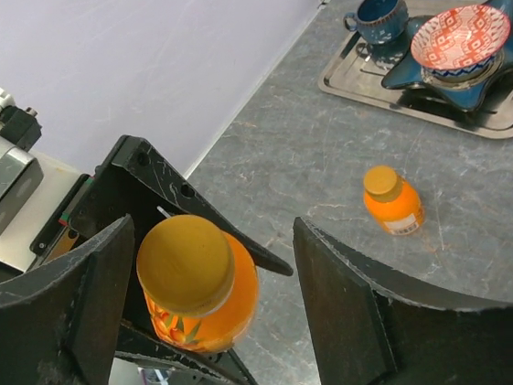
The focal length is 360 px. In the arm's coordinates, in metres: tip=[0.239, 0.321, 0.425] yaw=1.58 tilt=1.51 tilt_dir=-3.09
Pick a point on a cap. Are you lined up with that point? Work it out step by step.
Cap: pixel (186, 265)
Going straight down, the gripper lands at: (215, 226)
Gap right in the picture ≈ -0.013 m
Gap up in the picture ≈ -0.015 m
Picture right, in the arm's axes = (cos(yaw), sin(yaw)) = (cos(1.58), sin(1.58)) = (-0.009, 1.000)
Picture up, in the arm's axes = (-sin(yaw), cos(yaw)) = (-1.000, -0.009)
Move = gap right × picture right + gap up × picture up = -0.013 × (-0.009, 1.000) + (-0.015) × (-1.000, -0.009) = (0.015, -0.013) m
Target = tip + move = (0.239, 0.321) + (0.015, -0.013) = (0.254, 0.308) m
Length of the move = √(0.015² + (-0.013)²) = 0.01985 m
Lined up (within 0.02 m)? 0.01985 < 0.02, so yes
